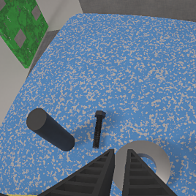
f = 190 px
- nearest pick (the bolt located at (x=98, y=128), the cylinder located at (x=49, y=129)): cylinder
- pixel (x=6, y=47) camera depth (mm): 1929
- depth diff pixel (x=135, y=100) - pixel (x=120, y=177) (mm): 61
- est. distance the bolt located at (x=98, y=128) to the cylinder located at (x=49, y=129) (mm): 64
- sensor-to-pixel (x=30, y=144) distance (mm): 246
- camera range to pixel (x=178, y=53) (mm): 257
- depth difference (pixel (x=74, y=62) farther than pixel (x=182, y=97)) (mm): 83
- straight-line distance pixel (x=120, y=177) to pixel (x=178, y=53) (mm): 195
